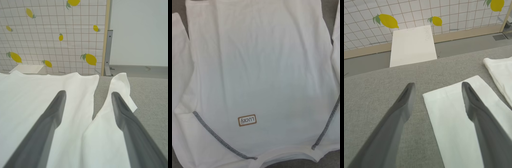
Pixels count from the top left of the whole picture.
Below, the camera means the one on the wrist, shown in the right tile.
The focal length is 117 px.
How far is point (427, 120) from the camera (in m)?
0.169
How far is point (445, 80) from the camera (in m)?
0.207
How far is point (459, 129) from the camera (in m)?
0.157
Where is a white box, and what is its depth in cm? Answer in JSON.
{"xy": [412, 46], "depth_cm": 58.7}
